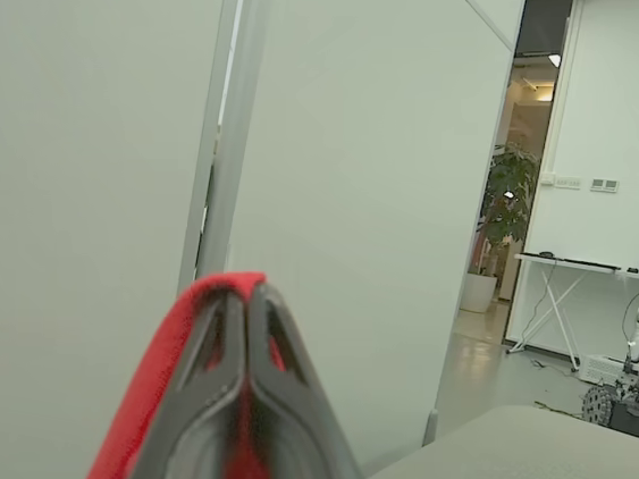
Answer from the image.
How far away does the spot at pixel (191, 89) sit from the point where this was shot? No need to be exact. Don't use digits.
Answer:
sixty-nine centimetres
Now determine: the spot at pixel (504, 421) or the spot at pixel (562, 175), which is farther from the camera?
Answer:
the spot at pixel (562, 175)
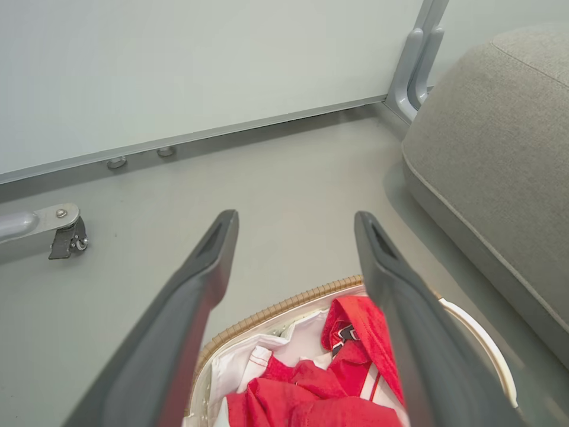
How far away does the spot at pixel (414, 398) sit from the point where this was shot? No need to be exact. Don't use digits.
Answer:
six centimetres
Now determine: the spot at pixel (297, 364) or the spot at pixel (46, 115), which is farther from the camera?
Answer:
the spot at pixel (46, 115)
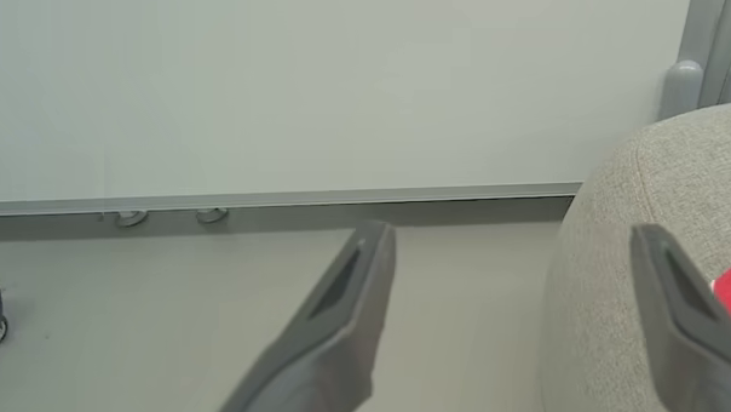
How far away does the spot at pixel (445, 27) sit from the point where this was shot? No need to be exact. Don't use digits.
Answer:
fifty-six centimetres
